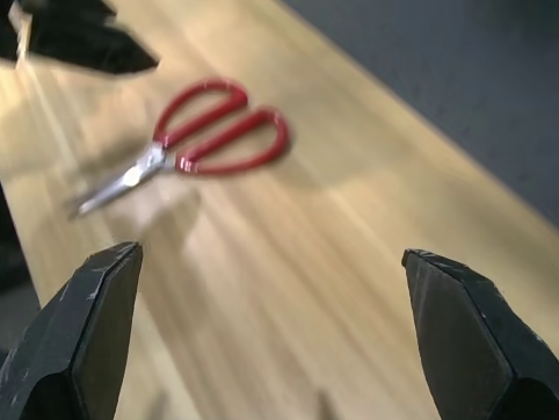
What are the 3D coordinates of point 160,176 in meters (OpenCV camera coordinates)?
(-0.083, -0.023, 0.318)

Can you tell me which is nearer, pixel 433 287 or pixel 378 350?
pixel 433 287

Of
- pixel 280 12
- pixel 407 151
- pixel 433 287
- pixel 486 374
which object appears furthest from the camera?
pixel 280 12

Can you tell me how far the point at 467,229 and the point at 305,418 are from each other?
152 mm

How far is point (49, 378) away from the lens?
0.241 ft

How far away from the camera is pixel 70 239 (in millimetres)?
283

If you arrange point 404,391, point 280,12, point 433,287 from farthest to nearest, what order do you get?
point 280,12 > point 404,391 > point 433,287

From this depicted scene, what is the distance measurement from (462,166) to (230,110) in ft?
0.561

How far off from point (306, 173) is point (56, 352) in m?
0.255

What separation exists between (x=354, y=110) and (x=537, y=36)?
13.0 centimetres

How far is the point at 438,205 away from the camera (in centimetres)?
30.2

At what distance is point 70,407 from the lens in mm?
79

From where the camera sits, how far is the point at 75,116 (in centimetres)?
35.2

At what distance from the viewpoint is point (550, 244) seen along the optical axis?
0.930 feet

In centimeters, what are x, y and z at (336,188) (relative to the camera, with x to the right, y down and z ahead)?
(3.7, -1.4, 31.2)

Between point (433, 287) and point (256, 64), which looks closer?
point (433, 287)

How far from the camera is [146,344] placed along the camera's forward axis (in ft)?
0.794

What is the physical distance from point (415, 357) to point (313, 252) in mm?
81

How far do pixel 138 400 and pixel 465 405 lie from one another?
0.585 ft

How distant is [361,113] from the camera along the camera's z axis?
14.15 inches

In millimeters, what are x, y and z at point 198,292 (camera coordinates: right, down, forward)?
(-47, 48, 262)

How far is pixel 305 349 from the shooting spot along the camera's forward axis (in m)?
0.241

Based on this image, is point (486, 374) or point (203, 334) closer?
point (486, 374)
